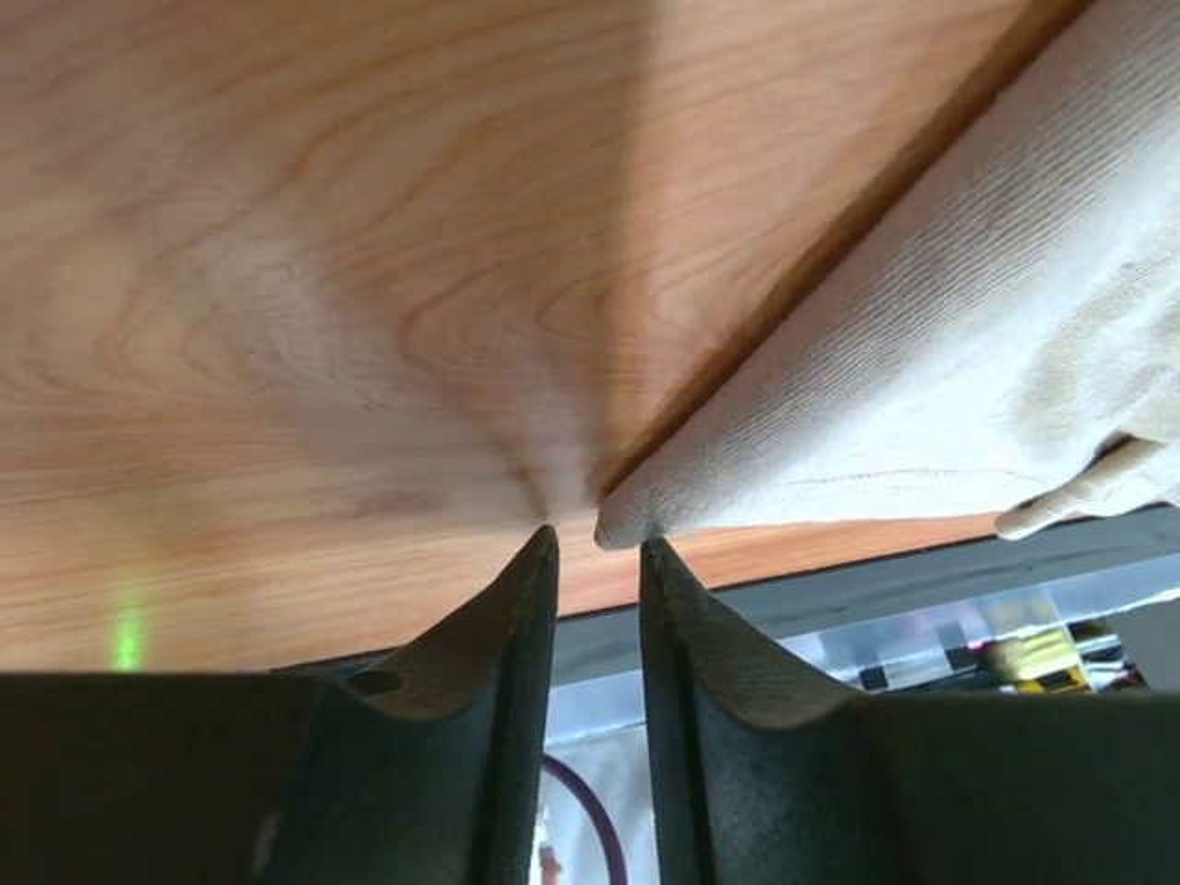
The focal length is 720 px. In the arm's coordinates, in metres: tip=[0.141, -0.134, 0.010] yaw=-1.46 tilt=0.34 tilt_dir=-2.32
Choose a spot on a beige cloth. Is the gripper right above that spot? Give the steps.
Beige cloth: at (1035, 220)
Where the gripper would land: (596, 546)
Error right in the image: about 0.044 m
Error up in the image: about 0.089 m
Image right, in the arm's axes = (cos(yaw), sin(yaw)) = (cos(-1.46), sin(-1.46)) = (0.111, -0.994)
Image up, in the arm's axes = (-sin(yaw), cos(yaw)) = (0.994, 0.111)
Move = error right * image right + error up * image up = 0.044 * (0.111, -0.994) + 0.089 * (0.994, 0.111) = (0.093, -0.034) m
Target = tip + move = (0.141, -0.134) + (0.093, -0.034) = (0.234, -0.168) m
Length of the move = sqrt(0.093^2 + (-0.034)^2) = 0.099 m
Lined up (within 0.02 m)? 0.099 >= 0.02, so no
